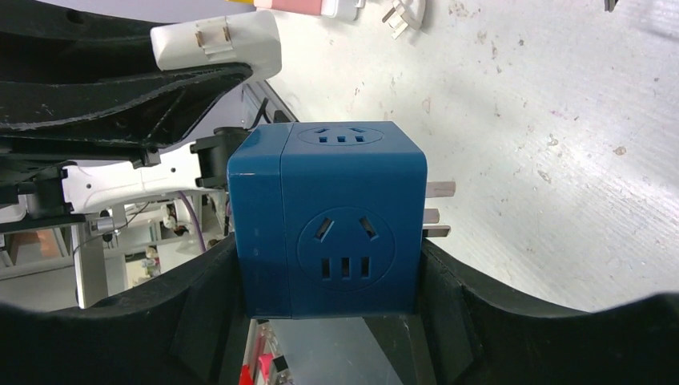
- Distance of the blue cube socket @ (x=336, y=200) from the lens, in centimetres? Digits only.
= 10.3
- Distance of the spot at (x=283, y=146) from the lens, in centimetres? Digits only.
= 11.2
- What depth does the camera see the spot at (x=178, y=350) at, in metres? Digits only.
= 0.071
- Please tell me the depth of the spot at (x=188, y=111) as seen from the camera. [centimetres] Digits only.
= 21.9
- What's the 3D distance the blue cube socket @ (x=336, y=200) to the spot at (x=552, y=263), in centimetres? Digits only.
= 20.6
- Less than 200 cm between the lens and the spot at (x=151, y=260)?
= No.
